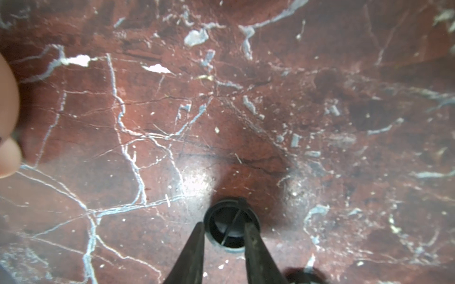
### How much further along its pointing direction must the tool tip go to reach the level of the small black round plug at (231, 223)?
0.7 cm

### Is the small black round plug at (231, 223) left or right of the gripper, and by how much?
0.4 cm to the right

